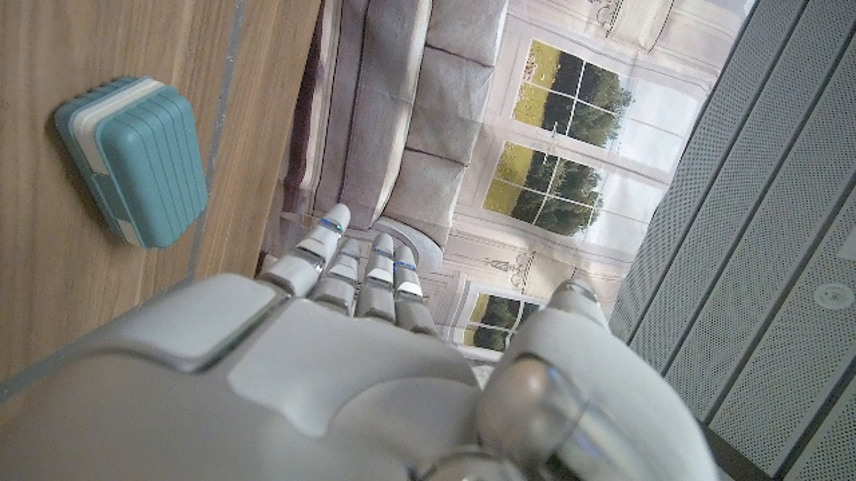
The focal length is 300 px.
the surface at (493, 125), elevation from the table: 39.0 cm.
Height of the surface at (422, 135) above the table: 26.0 cm.
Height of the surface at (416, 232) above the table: 31.4 cm.
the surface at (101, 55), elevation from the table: 0.0 cm.
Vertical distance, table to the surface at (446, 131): 30.5 cm.
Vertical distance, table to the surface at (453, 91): 28.9 cm.
